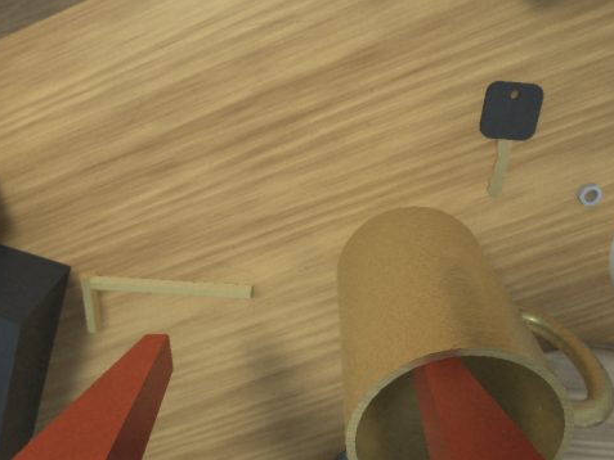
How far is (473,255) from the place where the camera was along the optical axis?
218mm

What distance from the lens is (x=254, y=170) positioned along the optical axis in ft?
0.815

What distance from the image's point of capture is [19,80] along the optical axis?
0.767 feet

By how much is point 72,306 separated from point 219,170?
110mm

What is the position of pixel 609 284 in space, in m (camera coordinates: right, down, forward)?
(0.157, 0.028, 0.270)

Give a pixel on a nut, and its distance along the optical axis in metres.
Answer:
[592,197], 0.248 metres

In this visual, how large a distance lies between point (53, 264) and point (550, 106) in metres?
0.245

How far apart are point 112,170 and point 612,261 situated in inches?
9.69

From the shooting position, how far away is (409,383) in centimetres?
24.6

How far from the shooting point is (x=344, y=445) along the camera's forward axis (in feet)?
1.056

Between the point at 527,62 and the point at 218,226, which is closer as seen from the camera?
the point at 527,62

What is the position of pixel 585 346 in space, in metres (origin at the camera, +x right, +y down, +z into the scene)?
(0.120, 0.050, 0.224)

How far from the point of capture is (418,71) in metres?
0.227

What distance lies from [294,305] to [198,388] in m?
0.078

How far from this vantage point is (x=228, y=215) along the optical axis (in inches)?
10.17

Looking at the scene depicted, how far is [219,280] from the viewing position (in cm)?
27.4

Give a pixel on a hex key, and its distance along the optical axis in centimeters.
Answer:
(148,287), 26.9 centimeters

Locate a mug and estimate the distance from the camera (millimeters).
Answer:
(439, 314), 173 millimeters
